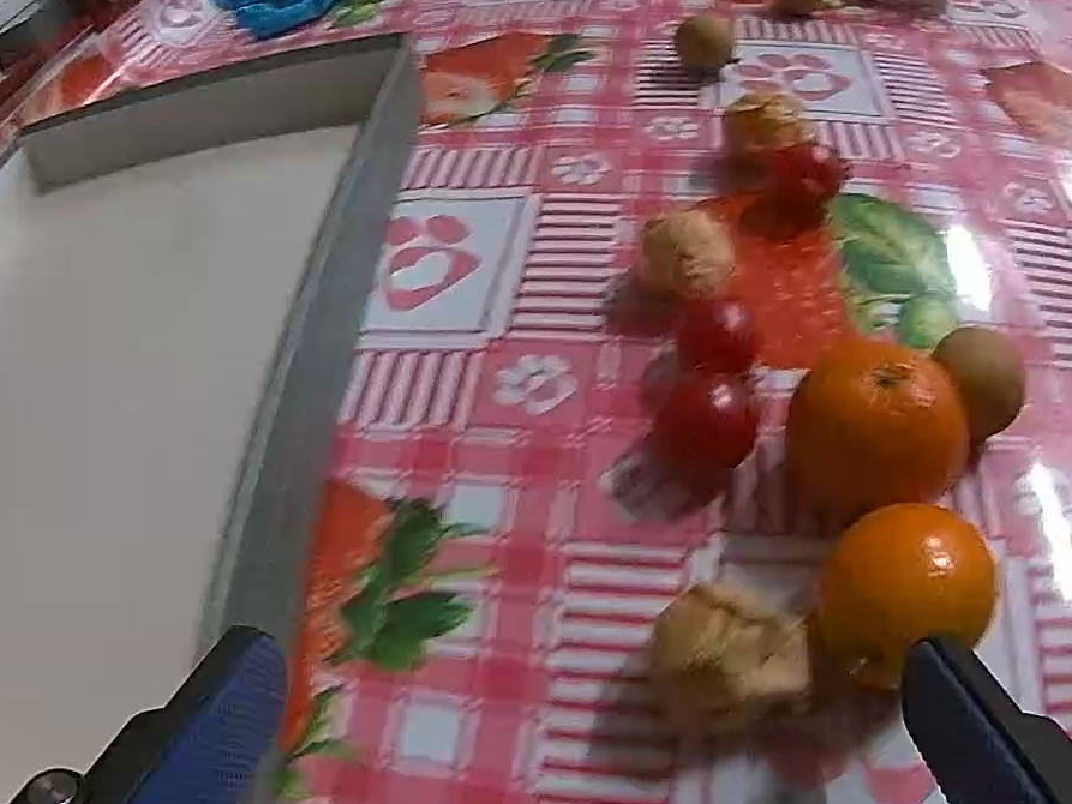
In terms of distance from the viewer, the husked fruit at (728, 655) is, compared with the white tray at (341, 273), closer.
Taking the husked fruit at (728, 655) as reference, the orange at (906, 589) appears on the right side in the photo.
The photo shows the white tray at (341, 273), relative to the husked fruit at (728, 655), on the left.
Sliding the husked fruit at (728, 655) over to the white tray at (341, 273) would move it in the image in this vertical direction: up.
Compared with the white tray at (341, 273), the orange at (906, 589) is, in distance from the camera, closer.
